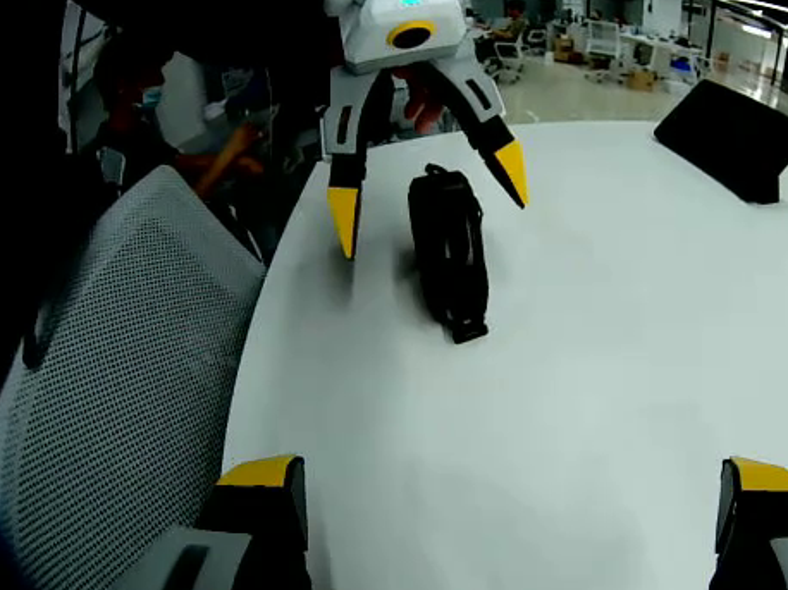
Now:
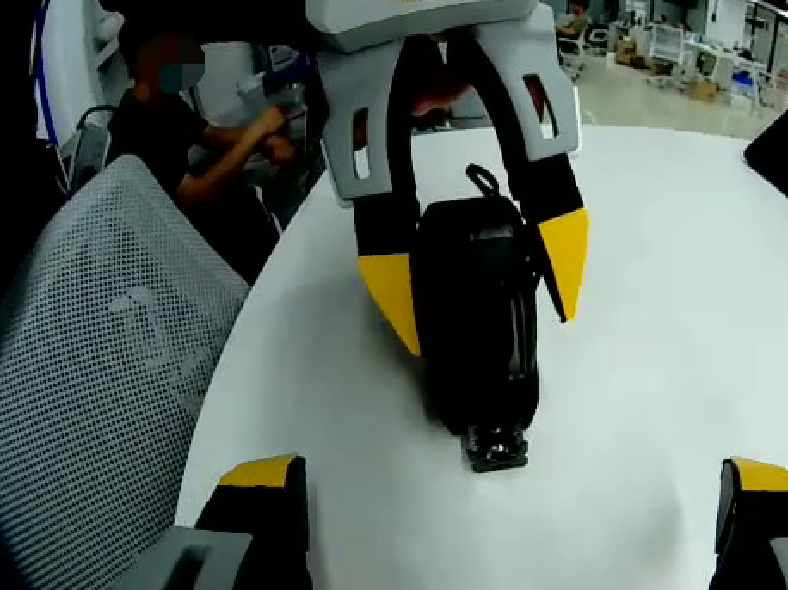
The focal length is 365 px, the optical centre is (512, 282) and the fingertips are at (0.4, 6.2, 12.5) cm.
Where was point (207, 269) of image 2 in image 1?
[232, 263]
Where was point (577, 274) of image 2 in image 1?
[520, 187]
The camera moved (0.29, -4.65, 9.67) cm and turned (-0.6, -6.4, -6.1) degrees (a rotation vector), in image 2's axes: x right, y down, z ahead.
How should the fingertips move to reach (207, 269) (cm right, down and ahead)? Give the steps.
Match in image 1: (232, 263)
Lens distortion: too large to triangulate
Estimated depth ≈ 20.9 cm
Right of the camera ≈ -23.6 cm
Down from the camera ≈ -1.0 cm
Offset = (right, down, depth) - fingertips = (-23.6, -1.0, 20.9) - (0.4, 6.2, 12.5) = (-24.0, -7.2, 8.4) cm
Between the fingers? no
